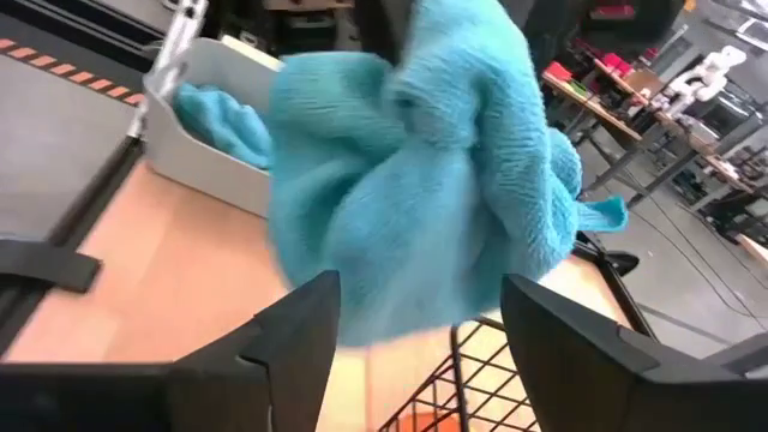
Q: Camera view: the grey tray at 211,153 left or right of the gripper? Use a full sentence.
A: Horizontally, the grey tray at 211,153 is offset from the gripper to the left.
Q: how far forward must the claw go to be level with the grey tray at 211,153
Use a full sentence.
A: Moving straight along its axis, the tool tip reaches the level of the grey tray at 211,153 after 22.3 cm.
